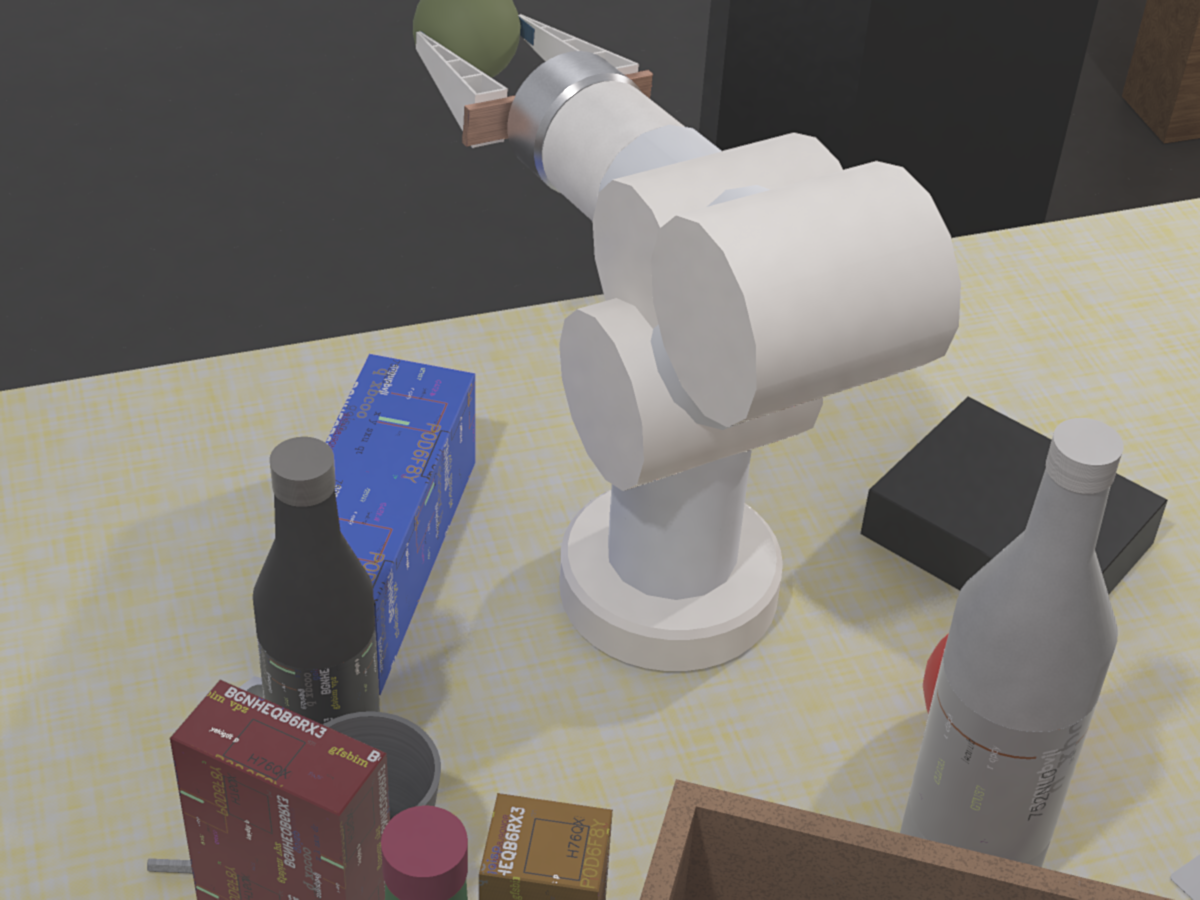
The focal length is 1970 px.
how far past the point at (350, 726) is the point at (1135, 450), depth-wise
Relative to the point at (350, 726), the point at (1135, 450) is further back by 11.9 in.
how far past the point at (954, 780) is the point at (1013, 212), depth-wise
Relative to the point at (954, 780), the point at (1013, 212) is further back by 44.6 in.
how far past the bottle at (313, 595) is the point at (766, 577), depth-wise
Relative to the bottle at (313, 595), the point at (766, 577) is further back by 7.6 in.
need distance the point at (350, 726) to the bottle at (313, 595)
The 3D distance between the point at (350, 726) and the bottle at (313, 595) comes to 3.1 in.
